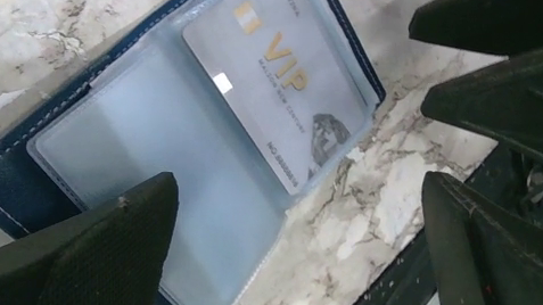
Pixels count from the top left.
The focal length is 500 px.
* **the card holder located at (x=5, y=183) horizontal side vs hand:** Left.
